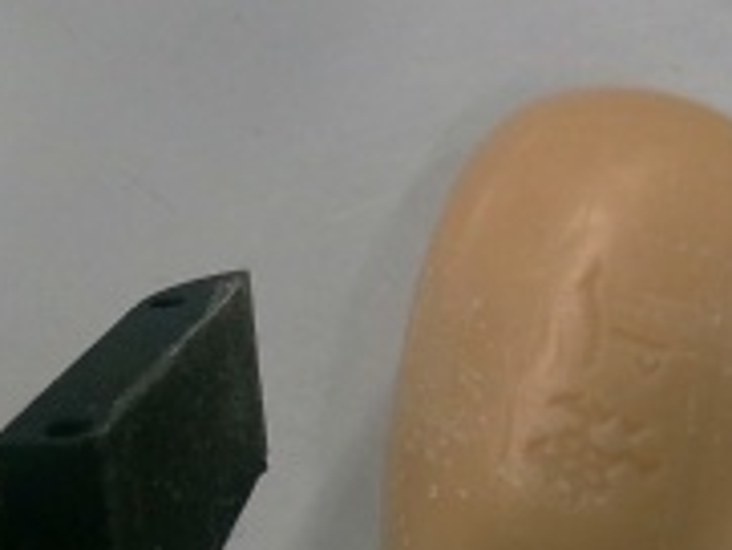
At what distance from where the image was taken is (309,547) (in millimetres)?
144

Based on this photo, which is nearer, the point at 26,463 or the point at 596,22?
the point at 26,463

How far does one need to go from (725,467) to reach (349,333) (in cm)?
6.6

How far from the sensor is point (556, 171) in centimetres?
12.7

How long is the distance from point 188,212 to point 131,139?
0.02 m

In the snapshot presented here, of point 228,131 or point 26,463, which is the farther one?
point 228,131

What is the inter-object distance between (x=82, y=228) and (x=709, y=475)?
0.370 feet

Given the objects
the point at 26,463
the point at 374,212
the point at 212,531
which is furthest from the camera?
the point at 374,212

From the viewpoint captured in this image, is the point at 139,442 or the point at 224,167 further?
the point at 224,167

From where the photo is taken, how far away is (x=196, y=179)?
0.16 metres

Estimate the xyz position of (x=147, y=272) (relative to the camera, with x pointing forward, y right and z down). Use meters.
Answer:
(0.159, -0.037, 0.000)

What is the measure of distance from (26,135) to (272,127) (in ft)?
0.14

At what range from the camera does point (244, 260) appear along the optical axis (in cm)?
15.7

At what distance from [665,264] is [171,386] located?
0.07m

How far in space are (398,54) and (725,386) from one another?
8.3 centimetres

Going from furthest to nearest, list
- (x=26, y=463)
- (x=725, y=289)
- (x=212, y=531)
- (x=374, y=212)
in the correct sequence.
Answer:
(x=374, y=212) > (x=725, y=289) > (x=212, y=531) > (x=26, y=463)

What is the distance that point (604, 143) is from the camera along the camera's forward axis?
12.7 cm

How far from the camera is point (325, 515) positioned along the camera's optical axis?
145 mm

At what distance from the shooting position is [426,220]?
0.502 feet

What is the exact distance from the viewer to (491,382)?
0.12 m

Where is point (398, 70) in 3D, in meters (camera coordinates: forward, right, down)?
(0.160, 0.006, -0.036)

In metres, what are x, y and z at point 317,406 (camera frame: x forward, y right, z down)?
(0.149, -0.008, 0.022)

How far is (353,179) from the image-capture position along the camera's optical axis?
0.16 metres
